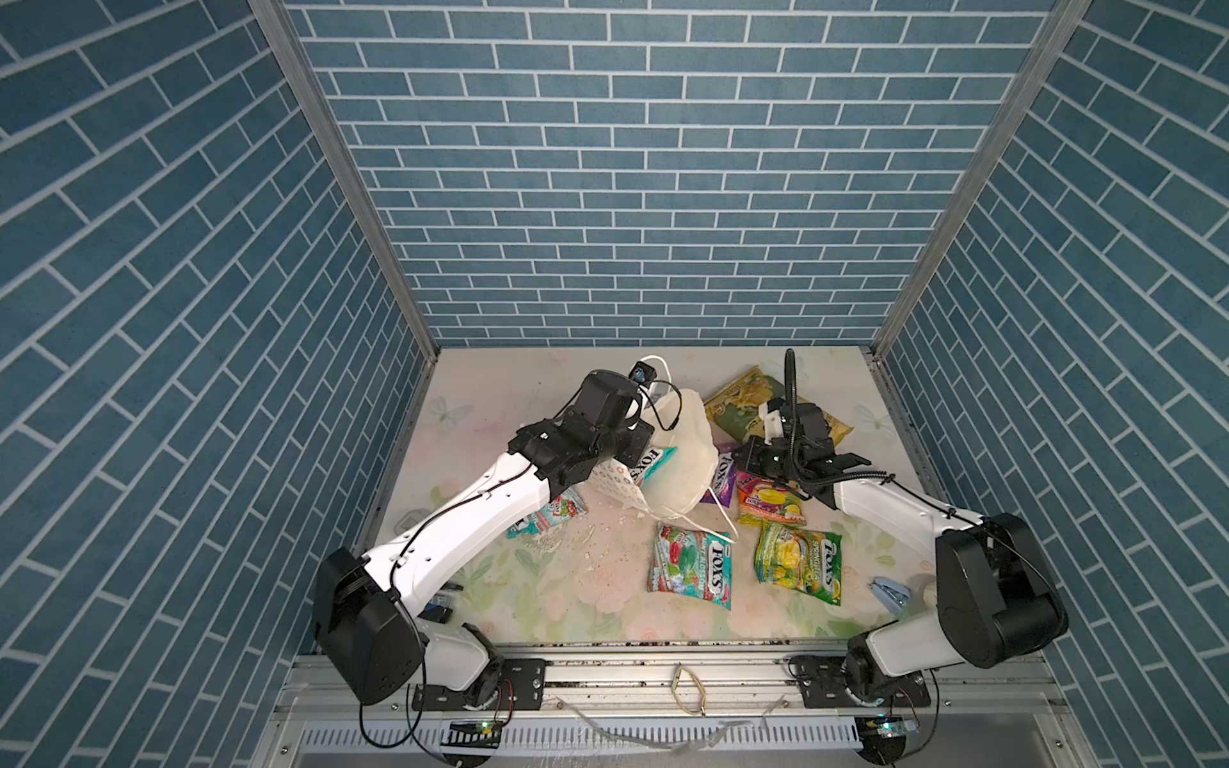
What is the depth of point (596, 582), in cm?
85.9
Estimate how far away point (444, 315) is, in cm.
119.0
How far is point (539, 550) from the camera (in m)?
0.896
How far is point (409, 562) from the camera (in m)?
0.428
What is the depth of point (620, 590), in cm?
85.1
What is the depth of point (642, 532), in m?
0.922
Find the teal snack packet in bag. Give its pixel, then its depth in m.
(693, 562), 0.845 m
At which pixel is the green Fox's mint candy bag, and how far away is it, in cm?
(570, 505), 92.7 cm
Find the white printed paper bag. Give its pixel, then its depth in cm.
(681, 489), 88.1 cm
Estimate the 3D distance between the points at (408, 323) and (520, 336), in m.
0.273
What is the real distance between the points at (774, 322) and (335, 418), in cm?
100.2
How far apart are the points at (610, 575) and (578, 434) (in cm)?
40.7
